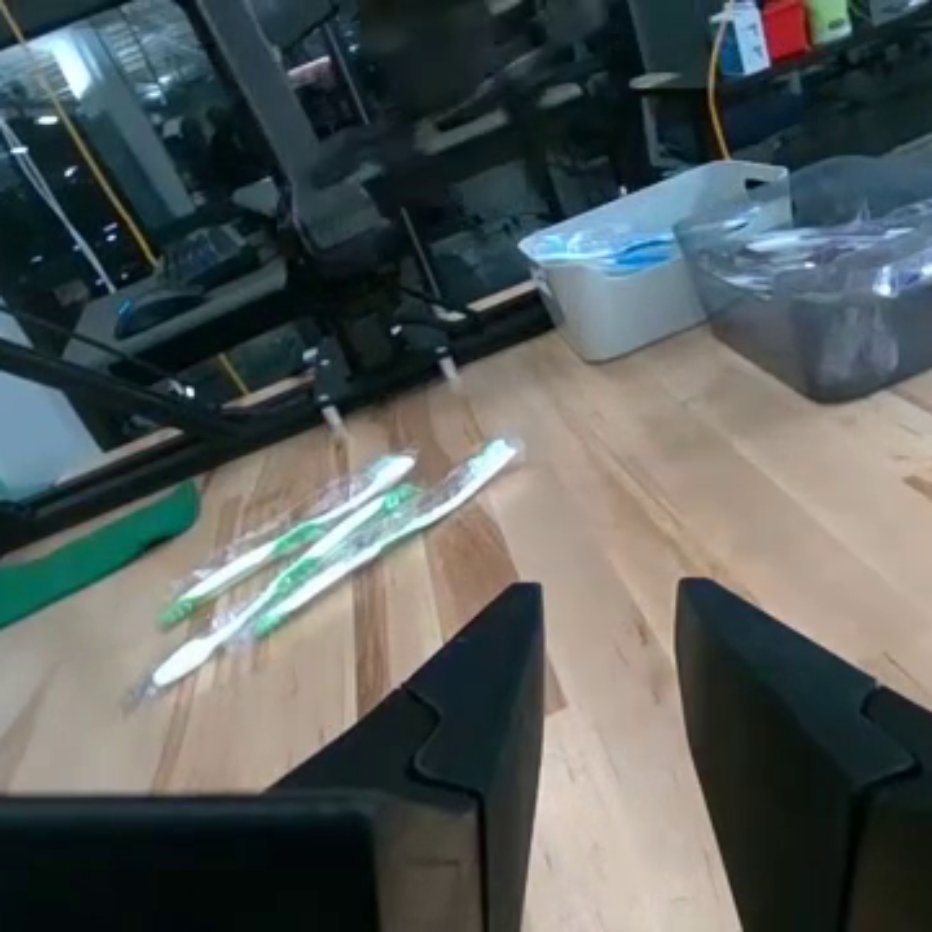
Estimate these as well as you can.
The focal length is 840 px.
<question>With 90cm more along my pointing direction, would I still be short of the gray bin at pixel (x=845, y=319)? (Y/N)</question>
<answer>N</answer>
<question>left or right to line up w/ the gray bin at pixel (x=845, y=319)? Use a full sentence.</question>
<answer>With respect to the fingers, the gray bin at pixel (x=845, y=319) is located on the right.</answer>
